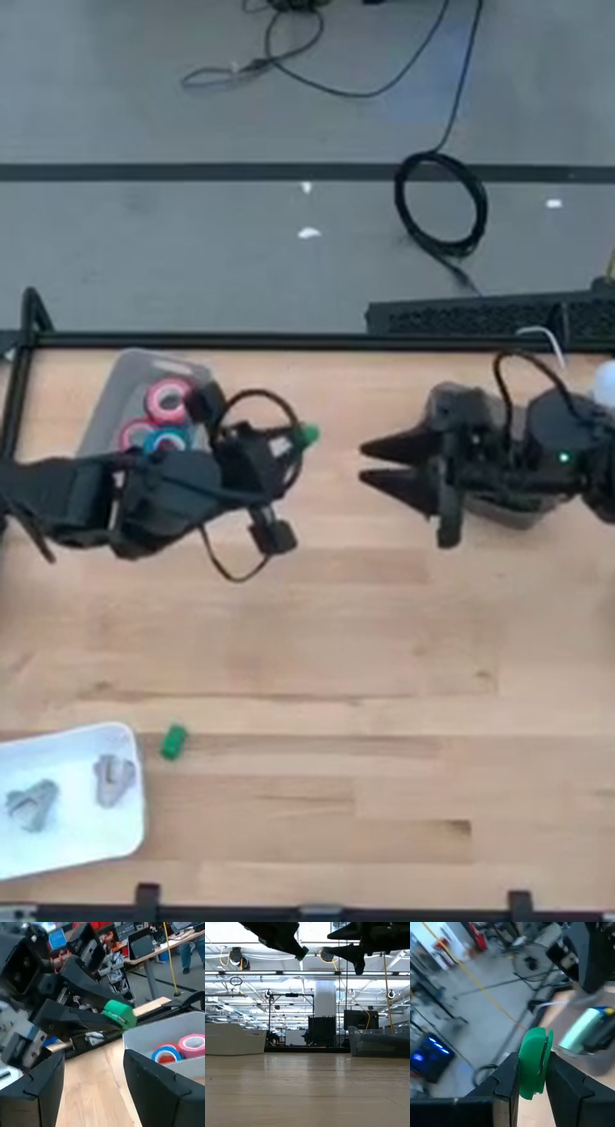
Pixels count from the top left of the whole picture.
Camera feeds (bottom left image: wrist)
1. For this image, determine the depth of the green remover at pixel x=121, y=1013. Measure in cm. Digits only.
15.4
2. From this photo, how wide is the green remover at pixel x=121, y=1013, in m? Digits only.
0.018
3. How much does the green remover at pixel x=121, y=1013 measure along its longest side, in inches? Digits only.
1.3
